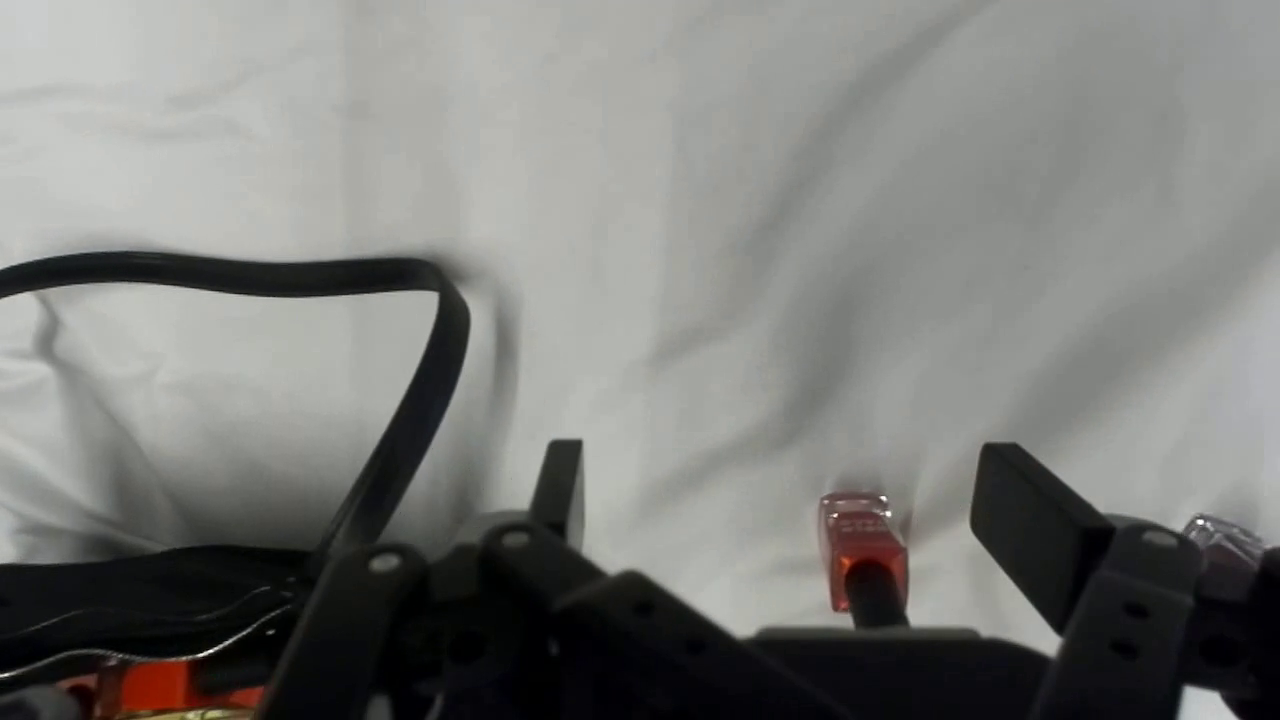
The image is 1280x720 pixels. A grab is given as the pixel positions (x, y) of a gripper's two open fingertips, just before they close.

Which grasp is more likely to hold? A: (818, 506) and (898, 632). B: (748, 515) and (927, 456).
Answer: A

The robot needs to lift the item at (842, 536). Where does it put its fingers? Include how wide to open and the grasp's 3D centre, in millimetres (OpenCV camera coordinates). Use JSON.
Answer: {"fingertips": [[778, 589], [955, 541]], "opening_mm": 66, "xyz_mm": [81, 74, 268]}

